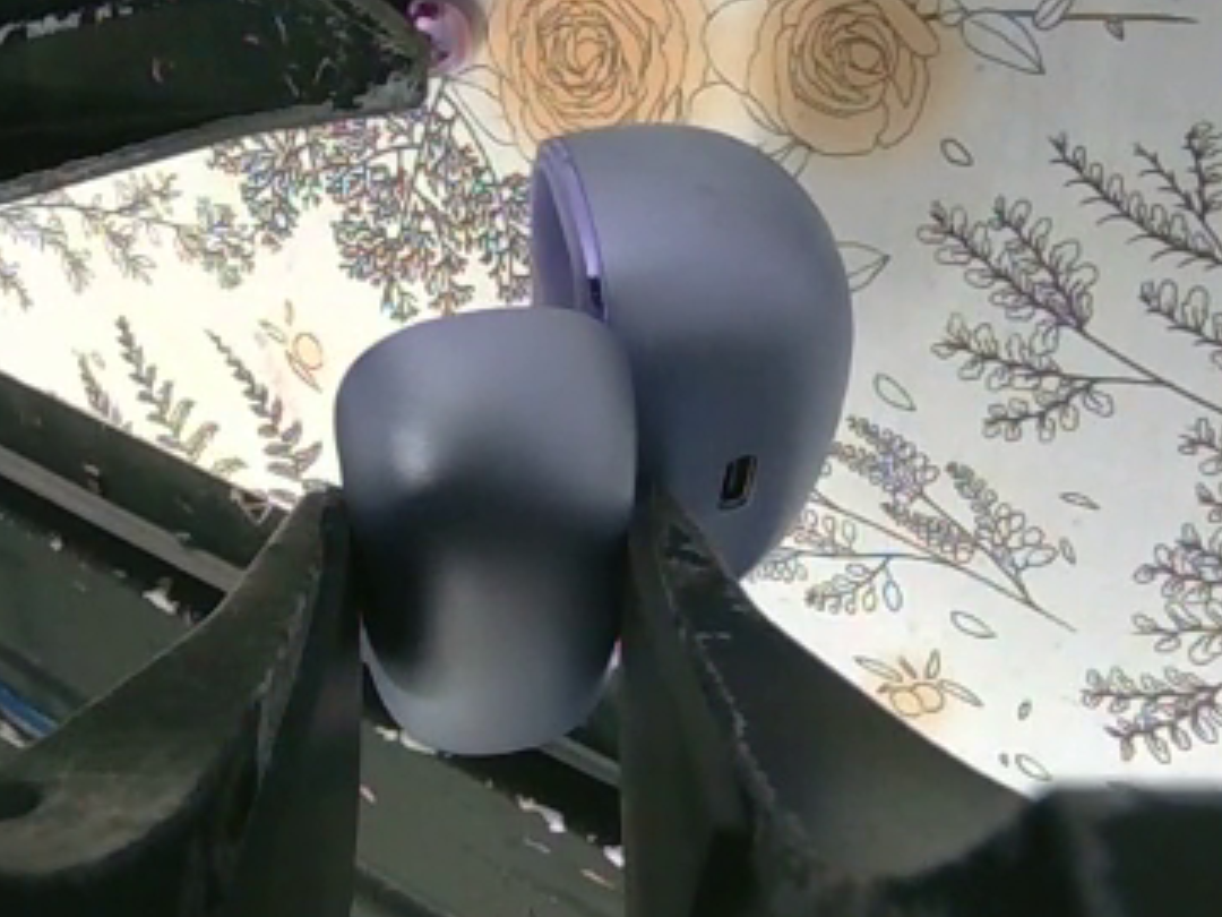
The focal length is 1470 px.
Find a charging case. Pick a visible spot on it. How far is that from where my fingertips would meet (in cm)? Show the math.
Where the fingertips would meet: pixel (491, 527), depth ≈ 14.9 cm
Charging case: pixel (690, 259), depth ≈ 13.0 cm
Forward = object depth − fingertip depth = 13.0 − 14.9 = -1.9 cm
Right of the fingertips ≈ 1.8 cm
Down from the fingertips ≈ -2.6 cm
Distance = √(forward² + right² + down²) = √((-1.9)² + 1.8² + (-2.6)²) = 3.7 cm
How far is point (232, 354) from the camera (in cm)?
30.0
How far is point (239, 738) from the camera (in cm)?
8.5
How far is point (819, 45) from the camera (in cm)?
20.4
